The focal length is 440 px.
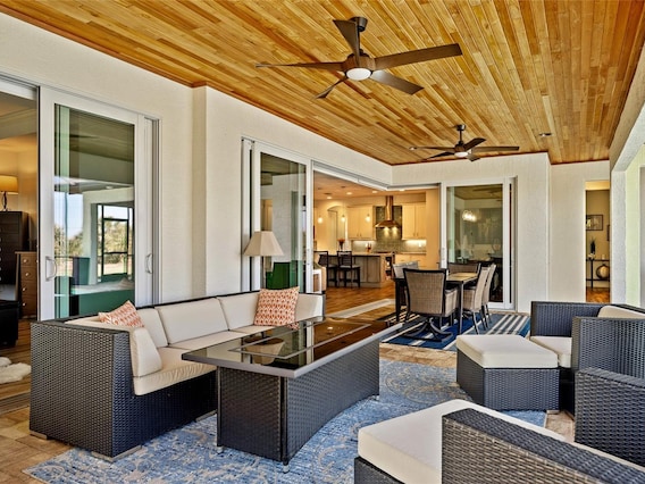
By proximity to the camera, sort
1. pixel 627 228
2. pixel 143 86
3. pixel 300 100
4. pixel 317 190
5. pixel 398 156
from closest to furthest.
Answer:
1. pixel 143 86
2. pixel 300 100
3. pixel 627 228
4. pixel 398 156
5. pixel 317 190

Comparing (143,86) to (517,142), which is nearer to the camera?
(143,86)

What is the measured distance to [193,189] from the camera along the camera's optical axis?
4.68 meters

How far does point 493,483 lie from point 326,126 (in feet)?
18.2

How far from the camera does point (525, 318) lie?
23.5 ft

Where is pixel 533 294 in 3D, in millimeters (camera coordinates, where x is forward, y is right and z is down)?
(7757, 3762, 943)

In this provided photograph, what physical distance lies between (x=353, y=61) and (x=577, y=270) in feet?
23.9

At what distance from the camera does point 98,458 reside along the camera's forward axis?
248 cm

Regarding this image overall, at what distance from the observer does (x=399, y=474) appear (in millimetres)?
1600

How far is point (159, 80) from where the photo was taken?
435 centimetres

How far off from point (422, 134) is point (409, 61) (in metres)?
3.76

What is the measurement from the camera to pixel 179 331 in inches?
141

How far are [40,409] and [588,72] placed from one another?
17.0 feet

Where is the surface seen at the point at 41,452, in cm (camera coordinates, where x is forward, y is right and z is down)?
(257, -161, 120)

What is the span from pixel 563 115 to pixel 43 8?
18.3ft

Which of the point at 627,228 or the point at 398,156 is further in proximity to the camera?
the point at 398,156

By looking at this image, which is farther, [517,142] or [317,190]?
[317,190]

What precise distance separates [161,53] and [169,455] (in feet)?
10.5

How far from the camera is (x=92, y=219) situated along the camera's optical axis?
3.89 meters

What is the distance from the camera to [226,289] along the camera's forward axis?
189 inches

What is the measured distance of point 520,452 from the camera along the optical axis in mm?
1055

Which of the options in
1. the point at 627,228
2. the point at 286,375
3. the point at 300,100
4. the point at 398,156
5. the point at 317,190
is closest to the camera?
the point at 286,375

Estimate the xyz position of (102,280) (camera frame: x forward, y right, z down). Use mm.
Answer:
(3967, -1943, 337)
